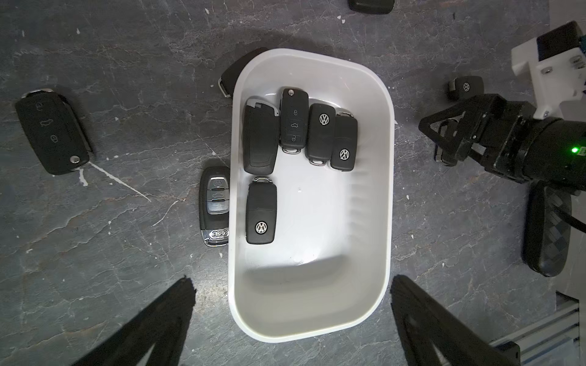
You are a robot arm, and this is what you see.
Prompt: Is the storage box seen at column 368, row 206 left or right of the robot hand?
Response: right

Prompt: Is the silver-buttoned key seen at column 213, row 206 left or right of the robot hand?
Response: left

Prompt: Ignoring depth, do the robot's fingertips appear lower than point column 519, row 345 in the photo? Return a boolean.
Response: false

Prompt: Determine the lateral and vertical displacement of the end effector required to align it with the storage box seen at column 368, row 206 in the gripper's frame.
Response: right: 0.091 m, down: 0.054 m

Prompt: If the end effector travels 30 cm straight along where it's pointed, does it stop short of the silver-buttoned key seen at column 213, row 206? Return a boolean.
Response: false

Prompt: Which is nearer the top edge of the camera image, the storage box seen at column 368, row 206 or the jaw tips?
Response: the storage box seen at column 368, row 206

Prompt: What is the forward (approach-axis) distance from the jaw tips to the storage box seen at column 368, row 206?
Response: around 0.140 m

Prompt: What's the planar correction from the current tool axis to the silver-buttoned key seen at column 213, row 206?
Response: left: 0.082 m, down: 0.035 m

